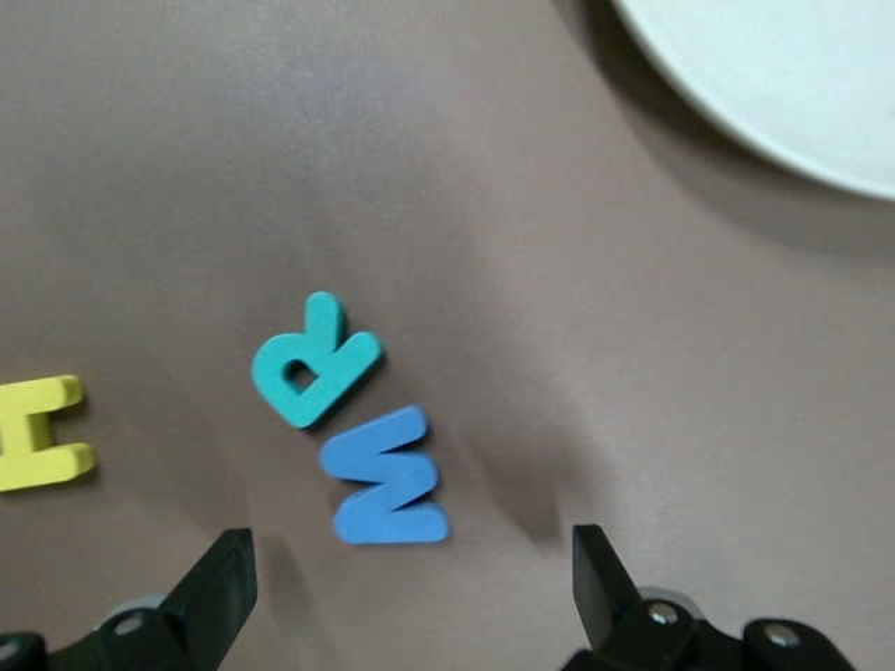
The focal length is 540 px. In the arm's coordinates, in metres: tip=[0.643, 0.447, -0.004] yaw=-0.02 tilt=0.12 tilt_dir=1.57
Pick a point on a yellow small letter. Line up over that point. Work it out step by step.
Yellow small letter: at (32, 462)
Spot straight below the gripper: (415, 534)
Offset right in the picture ≈ -0.106 m
Offset up in the picture ≈ 0.026 m
Picture right, in the arm's axes = (cos(yaw), sin(yaw)) = (cos(-0.02), sin(-0.02)) = (1.000, -0.020)
Picture up, in the arm's axes = (-sin(yaw), cos(yaw)) = (0.020, 1.000)
Move = offset right × picture right + offset up × picture up = -0.106 × (1.000, -0.020) + 0.026 × (0.020, 1.000) = (-0.105, 0.028) m
Target = tip + move = (0.643, 0.447) + (-0.105, 0.028) = (0.538, 0.475) m
Distance to move = √((-0.105)² + 0.028²) = 0.109 m
Already lined up (within 0.02 m)? 0.109 ≥ 0.02, so no
